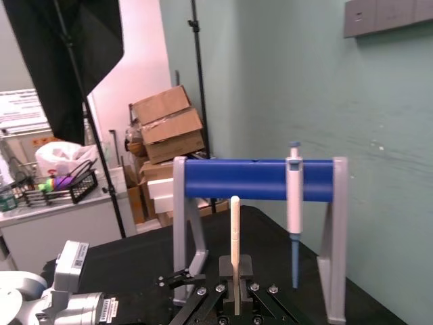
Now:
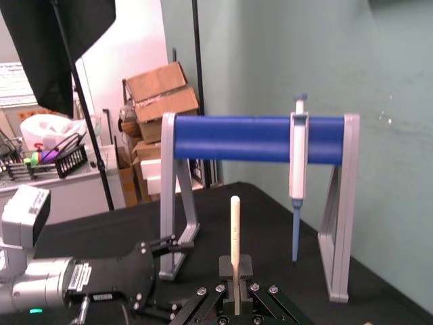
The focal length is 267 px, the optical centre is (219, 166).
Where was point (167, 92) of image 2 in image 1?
[172, 114]
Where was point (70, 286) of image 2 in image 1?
[100, 319]
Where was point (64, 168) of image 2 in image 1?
[77, 193]
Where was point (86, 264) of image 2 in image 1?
[113, 298]
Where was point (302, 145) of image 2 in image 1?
[297, 186]
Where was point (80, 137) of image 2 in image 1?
[91, 163]
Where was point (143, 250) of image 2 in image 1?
[161, 284]
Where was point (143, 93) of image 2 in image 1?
[149, 116]
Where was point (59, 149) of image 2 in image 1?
[73, 176]
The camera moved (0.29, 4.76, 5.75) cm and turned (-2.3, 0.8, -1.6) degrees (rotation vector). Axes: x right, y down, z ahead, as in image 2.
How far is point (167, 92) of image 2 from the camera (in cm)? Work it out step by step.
Same point in image 1: (172, 114)
Lens distortion: small
With the camera's turn undone = (172, 114) rotated by (2.3, -0.8, 1.6) degrees = (169, 101)
Shift in y = 101 - 92 = 9 px, too small to triangulate
Estimated depth ≈ 169.3 cm
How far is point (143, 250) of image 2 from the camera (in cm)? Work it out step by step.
Same point in image 1: (161, 284)
Lens distortion: small
With the camera's turn undone = (161, 284) rotated by (2.3, -0.8, 1.6) degrees = (155, 270)
Shift in y = 270 - 250 = 20 px
Pixels from centre = 270 - 166 = 104 px
Depth = (focal length · move down - pixels from centre · move ahead) / shift = (267 · 4.76 - 104 · 5.75) / 20 = (1270.92 - 598) / 20 = 672.92 / 20 = 33.6 cm
